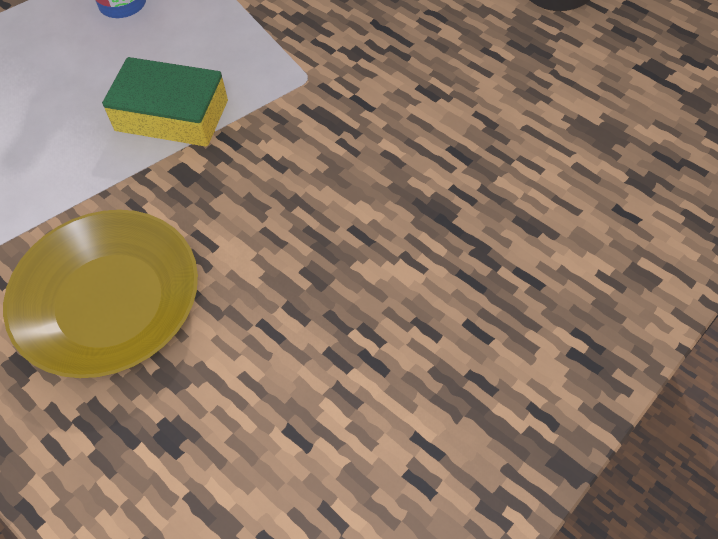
<question>What's the distance to the plate at x=100, y=293 from the camera position (cm)? Just the number.</question>
<answer>64</answer>
<question>Camera distance of the spot at pixel x=419, y=130 (cm)? Just the number.</question>
<answer>72</answer>
<question>Looking at this photo, what's the depth of the sponge at x=166, y=101 (cm)? Just the number.</question>
<answer>70</answer>
<question>Please compare the spot at pixel x=128, y=376 and the spot at pixel x=75, y=148 and say which is nearer to the camera.</question>
<answer>spot at pixel x=128, y=376</answer>
